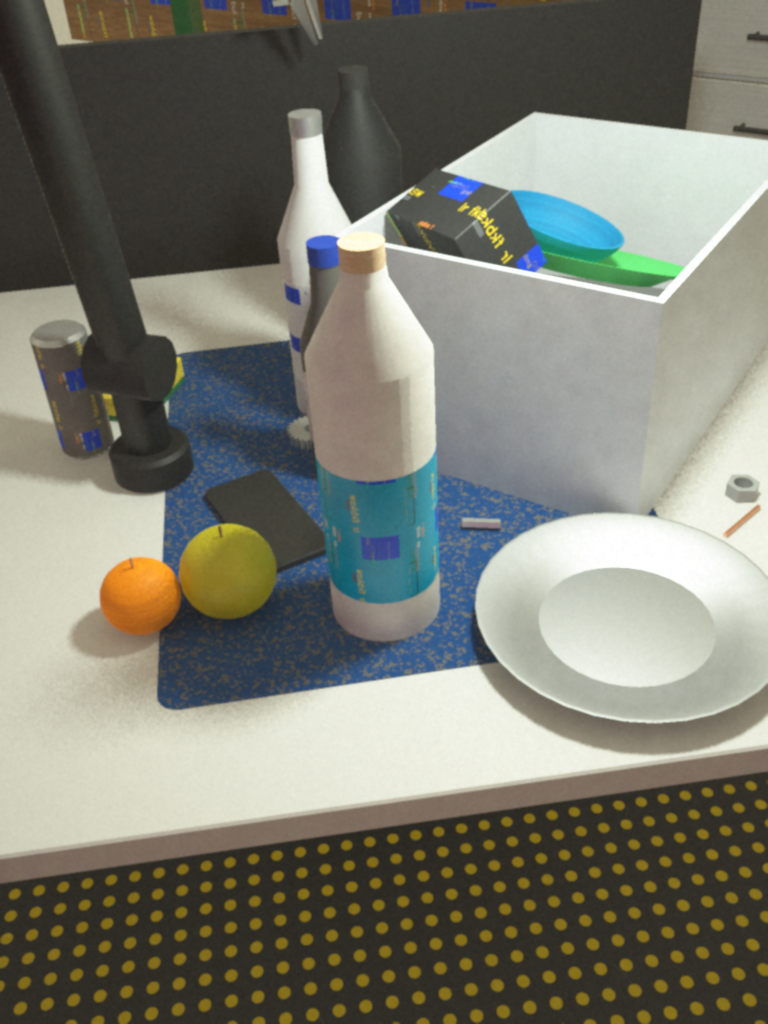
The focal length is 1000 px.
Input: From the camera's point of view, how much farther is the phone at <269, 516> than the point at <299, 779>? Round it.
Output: 23 cm
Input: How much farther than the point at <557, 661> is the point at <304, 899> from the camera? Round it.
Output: 59 cm
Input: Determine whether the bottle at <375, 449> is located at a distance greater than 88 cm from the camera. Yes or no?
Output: no
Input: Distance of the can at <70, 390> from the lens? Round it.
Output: 97 cm
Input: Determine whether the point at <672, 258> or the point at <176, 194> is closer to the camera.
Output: the point at <672, 258>
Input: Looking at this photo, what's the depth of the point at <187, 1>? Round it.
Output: 269 cm
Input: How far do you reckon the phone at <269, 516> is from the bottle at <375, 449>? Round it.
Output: 26 cm
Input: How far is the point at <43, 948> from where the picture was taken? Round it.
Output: 131 cm
